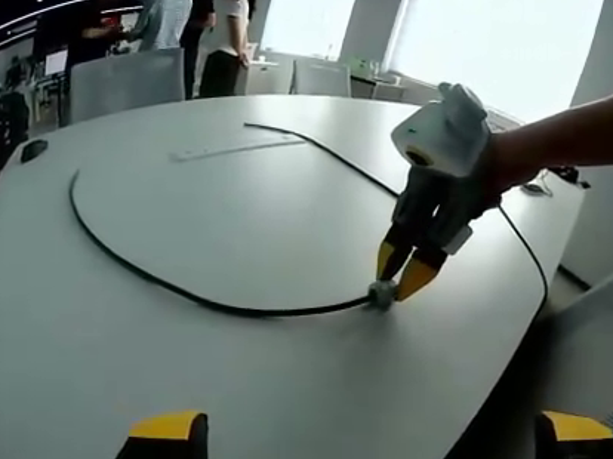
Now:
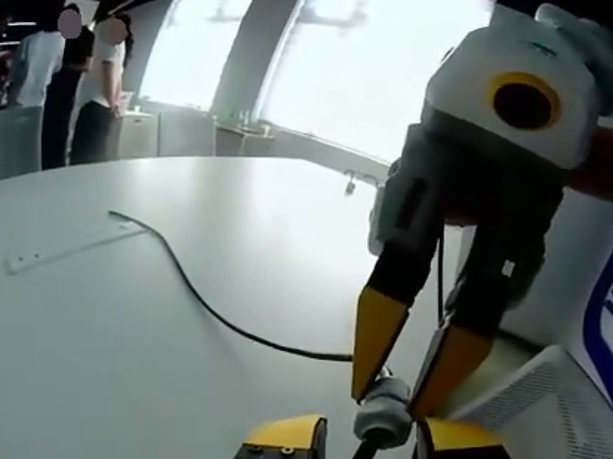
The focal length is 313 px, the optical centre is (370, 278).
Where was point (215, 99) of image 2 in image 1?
[343, 51]
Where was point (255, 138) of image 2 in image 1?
[386, 86]
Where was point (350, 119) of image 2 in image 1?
[479, 74]
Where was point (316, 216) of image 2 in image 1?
hidden
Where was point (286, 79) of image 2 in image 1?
[414, 33]
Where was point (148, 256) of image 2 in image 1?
[313, 157]
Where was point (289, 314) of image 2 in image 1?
hidden
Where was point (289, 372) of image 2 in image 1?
hidden
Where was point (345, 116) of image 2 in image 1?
[475, 71]
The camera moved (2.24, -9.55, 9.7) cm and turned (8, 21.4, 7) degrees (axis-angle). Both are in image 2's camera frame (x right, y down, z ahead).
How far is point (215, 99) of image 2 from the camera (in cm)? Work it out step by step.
Match in image 1: (343, 51)
Lens distortion: too large to triangulate
Depth by eye ≈ 266.7 cm
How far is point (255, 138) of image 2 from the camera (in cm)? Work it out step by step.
Match in image 1: (386, 86)
Lens distortion: too large to triangulate
Depth by eye ≈ 233.4 cm
